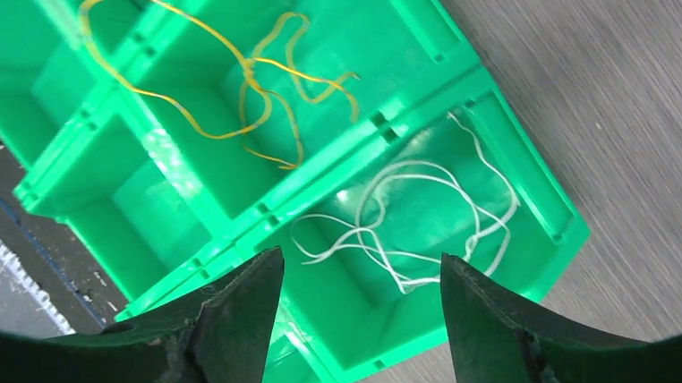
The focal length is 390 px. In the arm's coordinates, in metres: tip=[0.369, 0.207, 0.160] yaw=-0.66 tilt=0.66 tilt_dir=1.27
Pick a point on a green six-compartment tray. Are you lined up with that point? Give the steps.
Green six-compartment tray: at (344, 161)
Spot straight below the gripper: (415, 189)
Offset right in the picture ~ -0.027 m
Offset up in the picture ~ 0.028 m
Picture right, in the arm's axes = (cos(yaw), sin(yaw)) = (cos(-0.66), sin(-0.66)) = (0.790, -0.613)
Picture up, in the arm's axes = (-sin(yaw), cos(yaw)) = (0.613, 0.790)
Move = offset right * picture right + offset up * picture up = -0.027 * (0.790, -0.613) + 0.028 * (0.613, 0.790) = (-0.004, 0.039) m
Target = tip + move = (0.369, 0.207) + (-0.004, 0.039) = (0.365, 0.246) m
Length of the move = sqrt((-0.004)**2 + 0.039**2) = 0.039 m
Lined up (within 0.02 m)? 0.039 >= 0.02, so no
